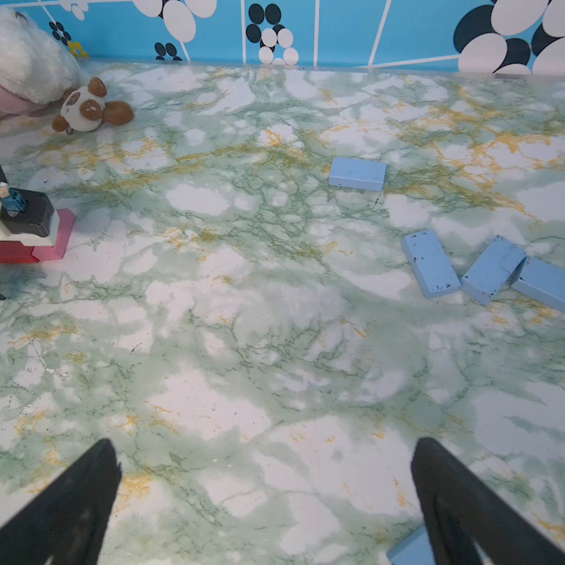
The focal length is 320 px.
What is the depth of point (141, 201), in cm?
39.7
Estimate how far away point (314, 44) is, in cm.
48.3
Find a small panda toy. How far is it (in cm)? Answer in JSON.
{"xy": [87, 110], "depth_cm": 44.1}
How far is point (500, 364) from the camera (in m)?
0.267
